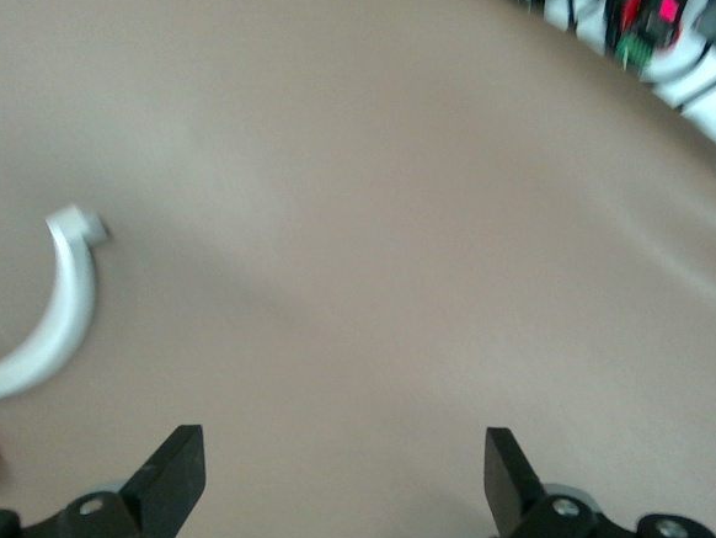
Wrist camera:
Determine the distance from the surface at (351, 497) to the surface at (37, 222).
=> Roughly 31.8 centimeters.
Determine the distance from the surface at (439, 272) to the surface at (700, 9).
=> Roughly 28.2 centimeters.
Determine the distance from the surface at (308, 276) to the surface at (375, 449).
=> Roughly 14.2 centimeters.
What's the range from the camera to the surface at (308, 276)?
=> Roughly 36.9 centimeters.
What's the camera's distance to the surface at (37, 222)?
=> Roughly 36.9 centimeters.
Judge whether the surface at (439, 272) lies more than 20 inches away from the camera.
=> No.
